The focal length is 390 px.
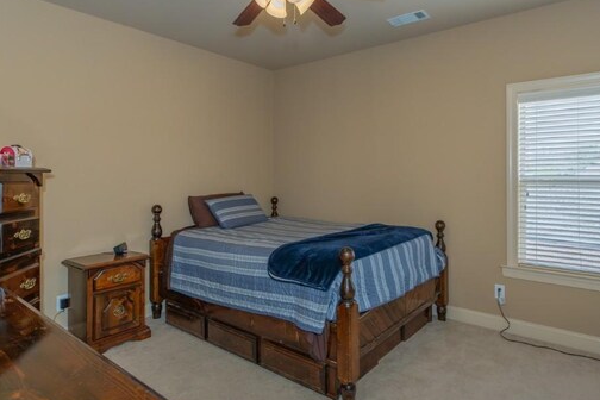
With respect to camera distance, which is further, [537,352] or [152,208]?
[152,208]

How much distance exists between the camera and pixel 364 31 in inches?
133

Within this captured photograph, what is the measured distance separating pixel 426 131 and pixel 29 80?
10.5 ft

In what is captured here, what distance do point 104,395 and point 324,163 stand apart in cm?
374

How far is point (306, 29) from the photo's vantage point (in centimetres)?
337

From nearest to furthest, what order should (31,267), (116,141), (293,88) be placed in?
1. (31,267)
2. (116,141)
3. (293,88)

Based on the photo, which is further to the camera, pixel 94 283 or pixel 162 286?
pixel 162 286

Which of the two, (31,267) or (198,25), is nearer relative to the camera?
(31,267)

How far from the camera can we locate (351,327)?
7.15 feet

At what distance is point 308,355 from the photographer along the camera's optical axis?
2.37 meters

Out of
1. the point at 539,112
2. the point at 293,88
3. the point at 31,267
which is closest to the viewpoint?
the point at 31,267

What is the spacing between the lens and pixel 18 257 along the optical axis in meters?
2.18

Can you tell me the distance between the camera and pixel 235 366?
8.88 feet

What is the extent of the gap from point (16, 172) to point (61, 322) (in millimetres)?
1541

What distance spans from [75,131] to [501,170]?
11.4ft

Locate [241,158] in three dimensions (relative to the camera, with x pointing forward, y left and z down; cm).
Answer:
(445, 66, -47)

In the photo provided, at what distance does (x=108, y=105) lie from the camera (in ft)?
11.0

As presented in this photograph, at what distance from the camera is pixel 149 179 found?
367 centimetres

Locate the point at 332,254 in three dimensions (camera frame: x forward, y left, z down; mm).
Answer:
(2334, -202, 325)

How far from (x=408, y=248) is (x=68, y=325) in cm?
271

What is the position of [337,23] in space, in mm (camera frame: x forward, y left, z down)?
(2310, -231, -1075)

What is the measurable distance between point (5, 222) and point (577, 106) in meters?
3.70

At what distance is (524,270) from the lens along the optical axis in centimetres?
299
